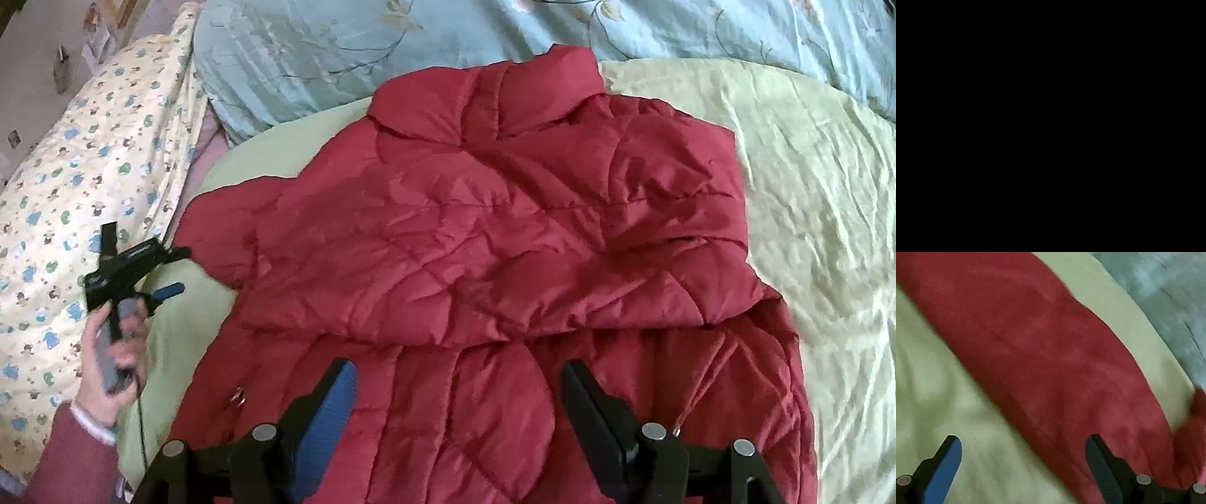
> Is point 897,453 or is the red jacket at 1020,341 the farther one from the camera? Format: JSON
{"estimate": "red jacket at 1020,341"}
> From this vantage point, how far off is point 1017,479 (inches)? Format: JSON
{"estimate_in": 7}
> What is the true 3D distance from the red jacket at 1020,341 to point 897,453 (inches)? Format: JSON
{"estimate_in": 6}
> Let me know the depth of point 1085,333. Report lengths in inches. Format: JSON
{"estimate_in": 10}
> What's the range from the camera to point 1161,354 (inches)? Format: JSON
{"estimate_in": 16}
> Which is at less depth: point 1188,277 or point 1055,368? Format: JSON
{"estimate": "point 1055,368"}
> Estimate depth: point 1036,382. Report lengths in inches. Format: JSON
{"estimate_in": 8}
> Estimate how far point 1085,333 lies from point 1188,277 in the physical scene. Report lengths in inches. Format: JSON
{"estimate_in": 10}
